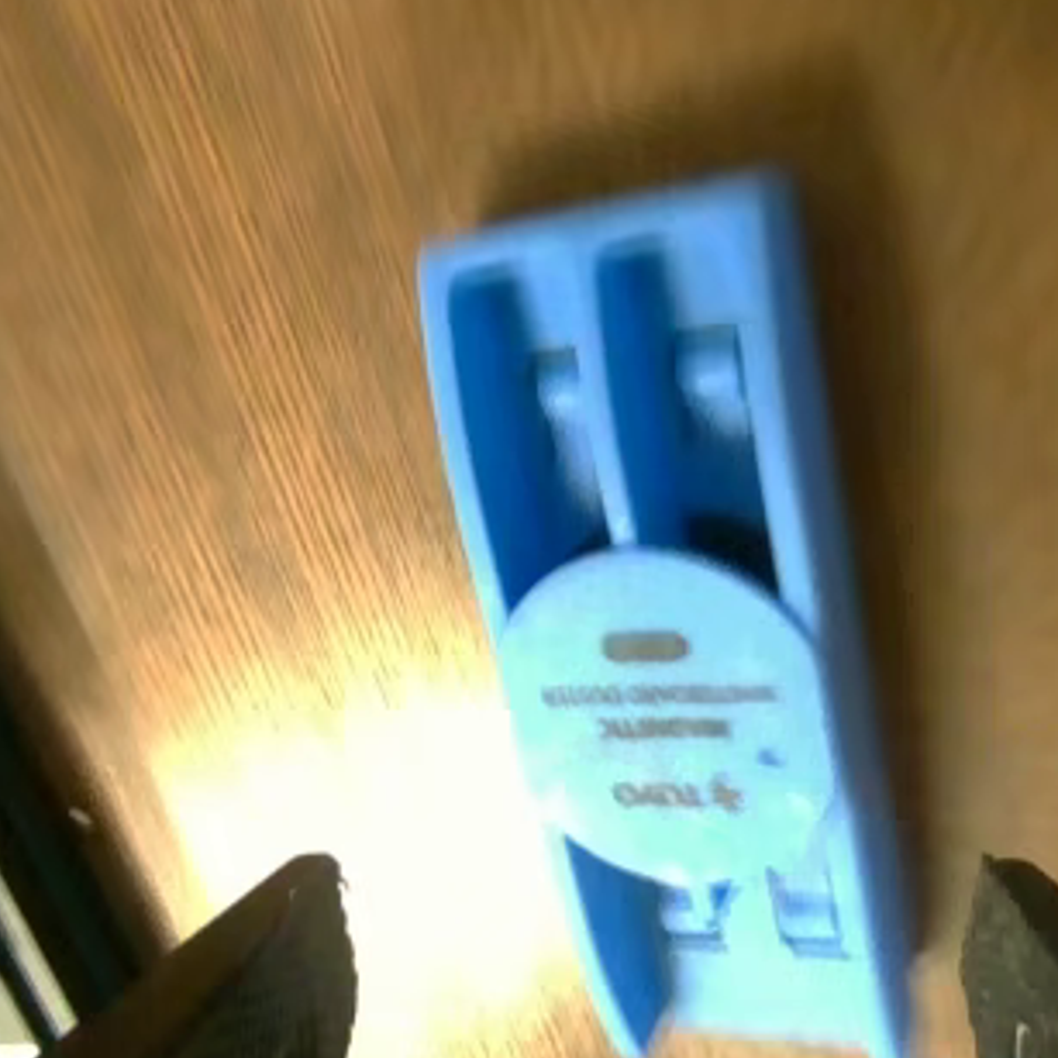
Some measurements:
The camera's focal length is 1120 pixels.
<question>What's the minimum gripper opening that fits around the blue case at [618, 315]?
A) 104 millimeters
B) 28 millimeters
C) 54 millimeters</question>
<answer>C</answer>
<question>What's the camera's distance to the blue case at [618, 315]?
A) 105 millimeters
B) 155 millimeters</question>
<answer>B</answer>
